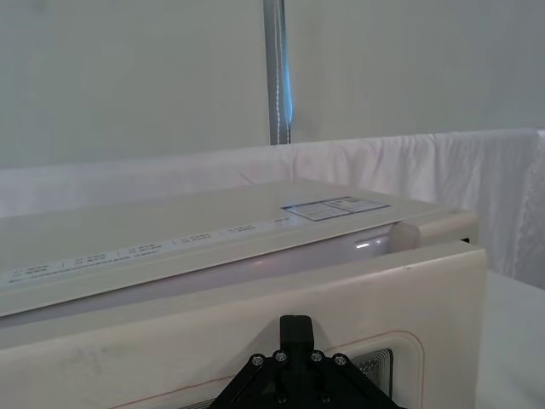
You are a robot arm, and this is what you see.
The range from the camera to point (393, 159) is 701 mm.
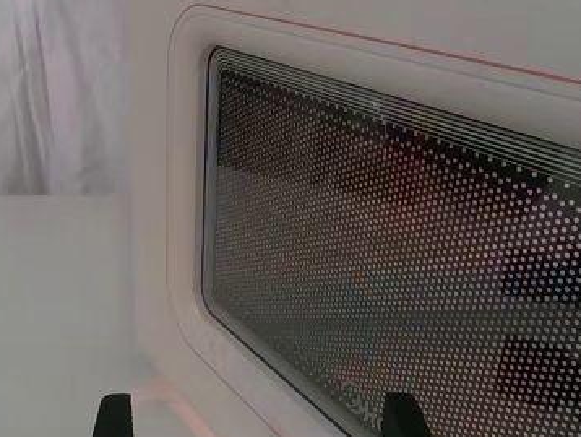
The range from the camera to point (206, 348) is 308 mm.
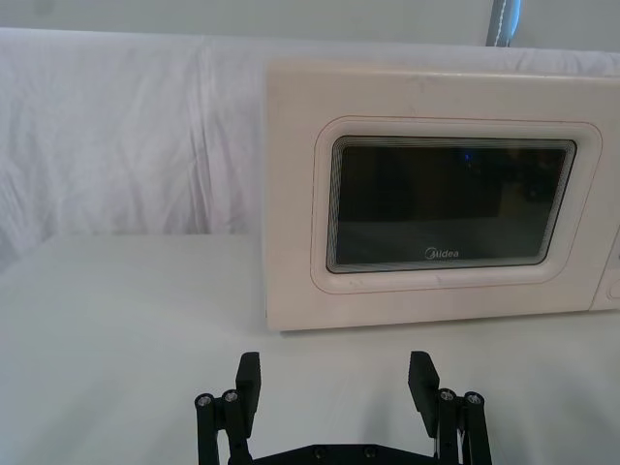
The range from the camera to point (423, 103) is 299 mm.
